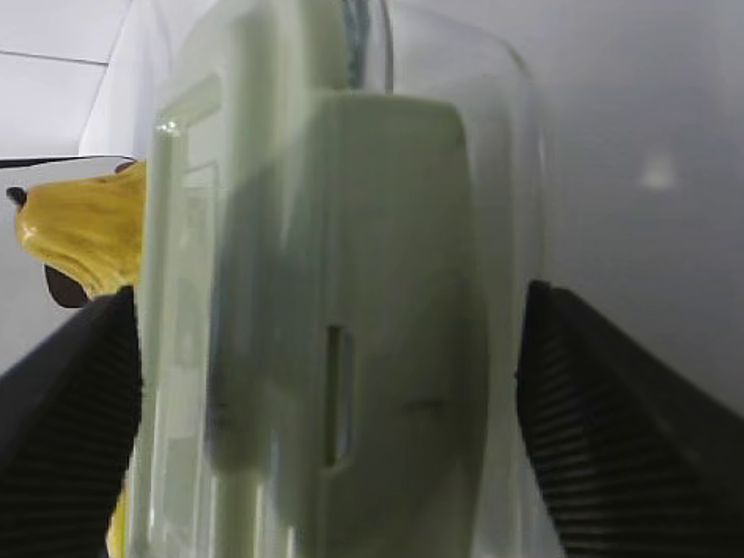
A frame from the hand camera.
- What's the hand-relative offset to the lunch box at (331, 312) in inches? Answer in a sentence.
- In gripper coordinates, the offset from the fingertips to the lunch box at (331, 312) is 0.0 inches to the right, 0.4 inches up and 0.4 inches back.
